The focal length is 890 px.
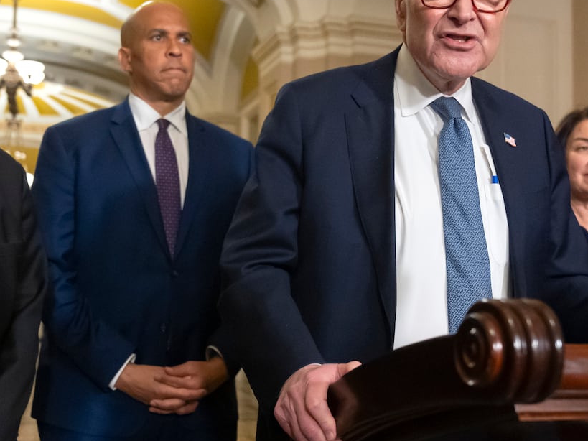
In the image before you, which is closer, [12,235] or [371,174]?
[371,174]

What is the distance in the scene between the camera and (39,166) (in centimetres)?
226

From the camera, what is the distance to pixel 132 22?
92.8 inches

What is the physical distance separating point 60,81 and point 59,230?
13.1 meters

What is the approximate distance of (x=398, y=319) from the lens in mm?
1357

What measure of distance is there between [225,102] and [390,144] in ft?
38.7

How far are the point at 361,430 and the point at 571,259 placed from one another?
1.97ft

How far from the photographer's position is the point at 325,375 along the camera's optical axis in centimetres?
108

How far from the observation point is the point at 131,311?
7.10ft

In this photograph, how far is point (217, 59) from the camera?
12.7 meters

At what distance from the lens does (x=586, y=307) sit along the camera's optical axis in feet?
4.58

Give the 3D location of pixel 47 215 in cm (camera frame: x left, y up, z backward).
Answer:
(61, 1, -216)

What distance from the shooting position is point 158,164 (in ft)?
7.53

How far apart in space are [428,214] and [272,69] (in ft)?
26.7

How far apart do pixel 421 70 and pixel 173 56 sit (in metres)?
0.98

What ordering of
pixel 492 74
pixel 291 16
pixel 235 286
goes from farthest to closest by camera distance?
pixel 291 16, pixel 492 74, pixel 235 286

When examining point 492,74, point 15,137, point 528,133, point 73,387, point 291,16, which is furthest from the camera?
point 15,137

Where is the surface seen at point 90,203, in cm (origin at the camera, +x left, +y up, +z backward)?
(51, 4, -220)

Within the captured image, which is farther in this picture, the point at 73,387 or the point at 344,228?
the point at 73,387

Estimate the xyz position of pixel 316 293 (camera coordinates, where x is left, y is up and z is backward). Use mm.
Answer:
(-34, -113, -1368)

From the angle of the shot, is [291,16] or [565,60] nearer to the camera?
[565,60]

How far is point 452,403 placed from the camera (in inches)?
33.2

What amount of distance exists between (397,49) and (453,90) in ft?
0.64
